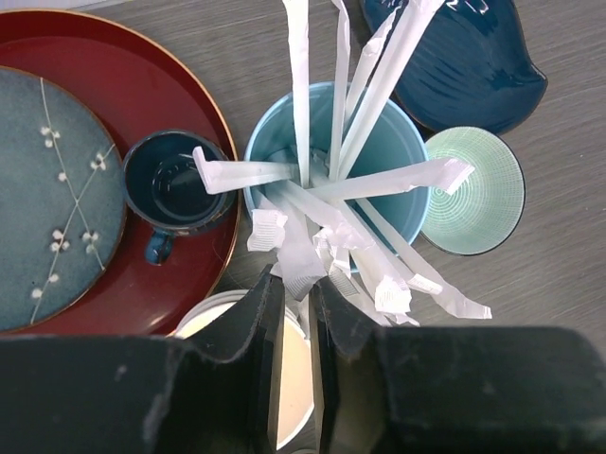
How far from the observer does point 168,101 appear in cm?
33.4

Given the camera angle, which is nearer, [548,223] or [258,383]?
[258,383]

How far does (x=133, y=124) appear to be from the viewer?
33.1cm

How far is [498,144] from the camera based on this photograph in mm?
323

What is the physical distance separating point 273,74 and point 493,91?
219mm

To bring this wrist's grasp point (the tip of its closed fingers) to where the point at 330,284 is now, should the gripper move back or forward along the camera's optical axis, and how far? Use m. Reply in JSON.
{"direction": "back", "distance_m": 0.027}

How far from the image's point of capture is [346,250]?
0.542ft

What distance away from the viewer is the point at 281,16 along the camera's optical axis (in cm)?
35.4

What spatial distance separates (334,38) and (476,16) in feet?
0.464

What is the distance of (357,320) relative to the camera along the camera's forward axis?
9.1cm

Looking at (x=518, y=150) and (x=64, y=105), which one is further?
(x=518, y=150)

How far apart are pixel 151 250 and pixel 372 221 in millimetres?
169

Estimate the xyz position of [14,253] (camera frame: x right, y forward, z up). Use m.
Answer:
(-0.237, 0.301, -0.020)

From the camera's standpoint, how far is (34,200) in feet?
1.003

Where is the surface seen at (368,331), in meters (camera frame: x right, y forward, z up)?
(0.015, 0.084, -0.023)

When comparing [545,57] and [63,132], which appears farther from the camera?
[545,57]

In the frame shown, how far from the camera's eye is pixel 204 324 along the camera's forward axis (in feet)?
0.651

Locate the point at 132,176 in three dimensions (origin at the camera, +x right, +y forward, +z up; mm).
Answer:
(-128, 277, 39)

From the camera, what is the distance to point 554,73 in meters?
0.398

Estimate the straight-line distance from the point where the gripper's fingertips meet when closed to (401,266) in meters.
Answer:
0.049

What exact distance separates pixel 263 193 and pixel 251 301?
4.43 inches

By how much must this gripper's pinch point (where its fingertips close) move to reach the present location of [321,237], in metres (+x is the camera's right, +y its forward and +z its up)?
(0.011, 0.014, 0.014)

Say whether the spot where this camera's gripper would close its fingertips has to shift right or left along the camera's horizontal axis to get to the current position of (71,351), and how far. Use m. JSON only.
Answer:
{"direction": "left", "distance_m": 0.018}

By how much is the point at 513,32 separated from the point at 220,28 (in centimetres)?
28.4

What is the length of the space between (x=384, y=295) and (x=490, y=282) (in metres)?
0.283

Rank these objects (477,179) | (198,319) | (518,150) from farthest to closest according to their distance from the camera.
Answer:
1. (518,150)
2. (477,179)
3. (198,319)

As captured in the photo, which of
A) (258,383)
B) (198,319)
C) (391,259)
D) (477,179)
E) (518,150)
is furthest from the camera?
(518,150)
